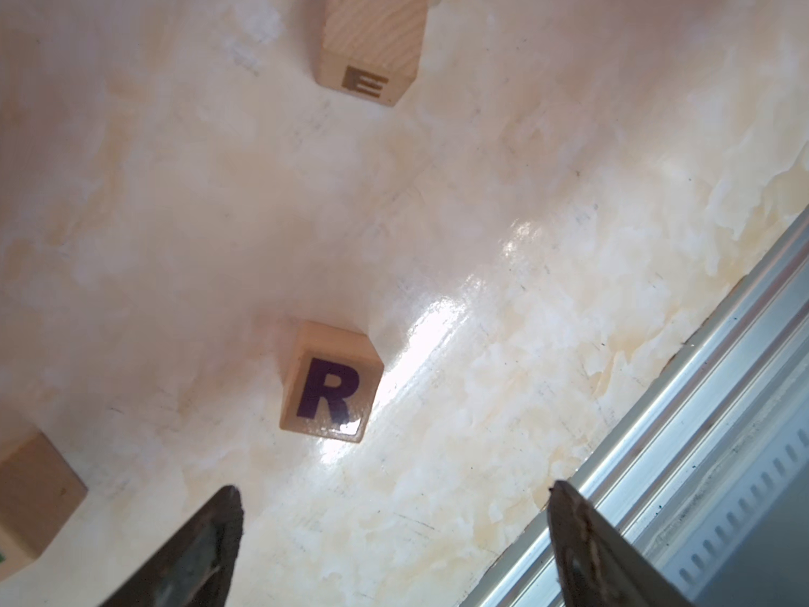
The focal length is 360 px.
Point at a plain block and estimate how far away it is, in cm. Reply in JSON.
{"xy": [376, 14], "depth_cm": 10.3}
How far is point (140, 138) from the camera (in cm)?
12.1
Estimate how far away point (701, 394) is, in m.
0.20
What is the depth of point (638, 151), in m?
0.17
